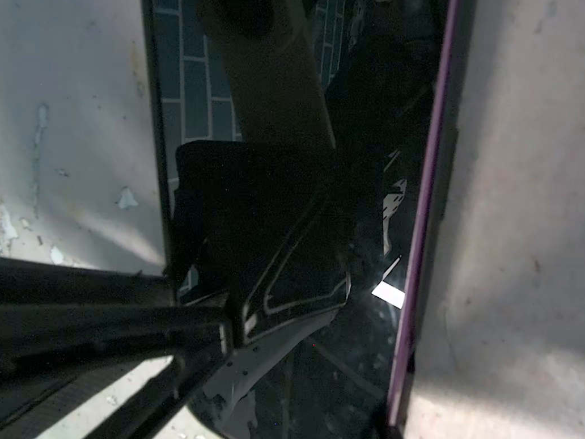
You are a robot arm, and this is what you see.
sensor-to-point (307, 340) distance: 11.1 cm.
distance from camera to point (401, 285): 9.4 cm.
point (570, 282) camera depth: 7.3 cm.
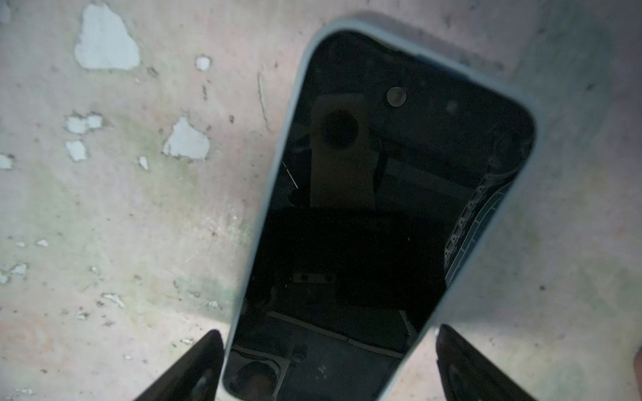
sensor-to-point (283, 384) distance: 11.3 cm.
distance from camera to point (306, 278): 9.4 cm.
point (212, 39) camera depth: 7.1 cm.
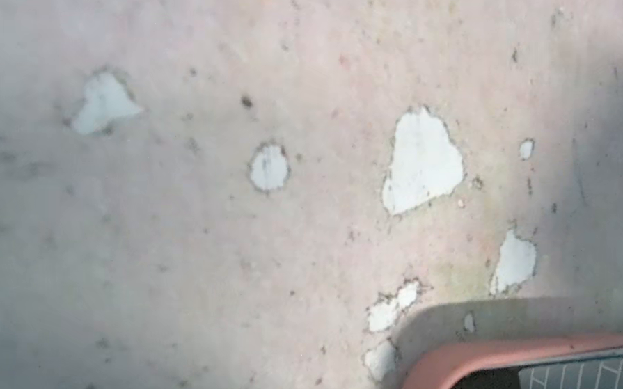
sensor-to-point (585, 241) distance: 11.7 cm.
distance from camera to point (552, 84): 11.0 cm.
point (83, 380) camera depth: 6.9 cm.
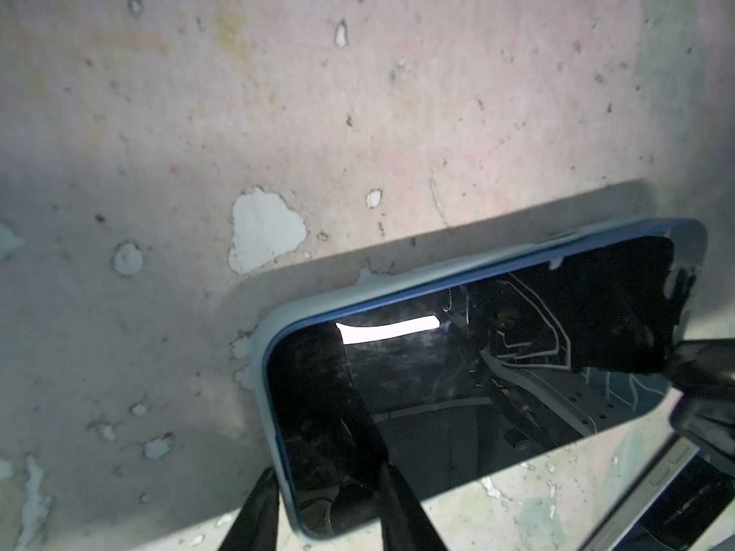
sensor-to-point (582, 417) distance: 11.4 cm.
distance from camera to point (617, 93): 11.6 cm.
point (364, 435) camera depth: 8.7 cm.
